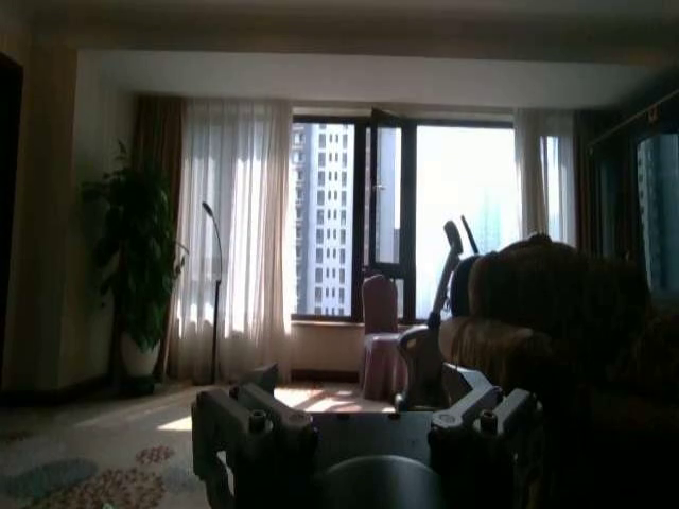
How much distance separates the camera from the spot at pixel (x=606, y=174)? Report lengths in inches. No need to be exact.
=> 142
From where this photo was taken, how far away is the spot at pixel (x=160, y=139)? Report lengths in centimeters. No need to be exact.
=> 383
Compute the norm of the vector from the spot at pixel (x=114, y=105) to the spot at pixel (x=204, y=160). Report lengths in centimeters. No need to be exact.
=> 93
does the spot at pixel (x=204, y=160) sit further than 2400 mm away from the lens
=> yep
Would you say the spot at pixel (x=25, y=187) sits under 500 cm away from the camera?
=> yep
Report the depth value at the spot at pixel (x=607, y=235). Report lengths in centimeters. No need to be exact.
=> 355
